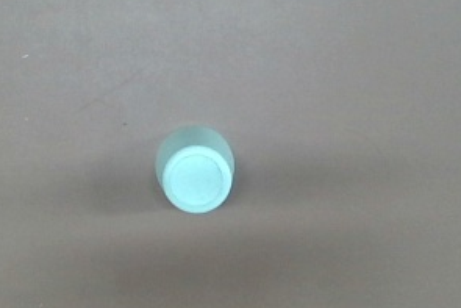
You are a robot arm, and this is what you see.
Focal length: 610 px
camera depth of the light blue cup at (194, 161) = 49 centimetres
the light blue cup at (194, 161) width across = 6 centimetres
